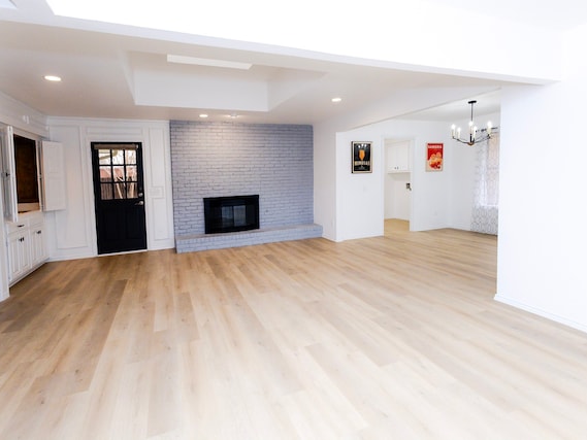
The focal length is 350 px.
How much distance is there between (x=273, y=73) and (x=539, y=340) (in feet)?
15.1

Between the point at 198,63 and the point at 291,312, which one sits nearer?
the point at 291,312

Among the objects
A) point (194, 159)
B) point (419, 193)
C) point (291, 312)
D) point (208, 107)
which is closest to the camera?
point (291, 312)

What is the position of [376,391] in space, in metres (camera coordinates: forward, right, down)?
(2.16, 0.52, 1.07)

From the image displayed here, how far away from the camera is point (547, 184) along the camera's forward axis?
311cm

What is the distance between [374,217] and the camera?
7.48 meters

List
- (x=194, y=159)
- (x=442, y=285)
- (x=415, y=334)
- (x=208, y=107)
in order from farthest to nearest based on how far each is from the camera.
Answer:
1. (x=194, y=159)
2. (x=208, y=107)
3. (x=442, y=285)
4. (x=415, y=334)

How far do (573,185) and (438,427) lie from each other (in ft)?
7.84

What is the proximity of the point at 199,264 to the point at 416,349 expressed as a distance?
3.70m

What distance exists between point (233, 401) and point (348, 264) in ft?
11.1

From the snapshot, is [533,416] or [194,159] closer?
[533,416]

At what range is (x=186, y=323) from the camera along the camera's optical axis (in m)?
3.24

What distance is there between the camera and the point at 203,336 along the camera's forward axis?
2964 mm

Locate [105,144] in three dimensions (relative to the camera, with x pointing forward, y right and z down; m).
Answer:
(6.14, -3.31, -1.33)

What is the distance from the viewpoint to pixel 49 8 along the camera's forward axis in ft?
5.22

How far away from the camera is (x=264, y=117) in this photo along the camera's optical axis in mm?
6456

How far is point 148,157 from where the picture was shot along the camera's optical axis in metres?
6.37

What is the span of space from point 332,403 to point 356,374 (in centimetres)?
35

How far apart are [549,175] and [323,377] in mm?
2675

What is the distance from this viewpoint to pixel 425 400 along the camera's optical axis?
2.06 metres

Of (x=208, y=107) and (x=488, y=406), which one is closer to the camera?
(x=488, y=406)

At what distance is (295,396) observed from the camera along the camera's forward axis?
2131 millimetres

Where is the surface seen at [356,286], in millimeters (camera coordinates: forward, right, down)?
(4167, 763, 811)
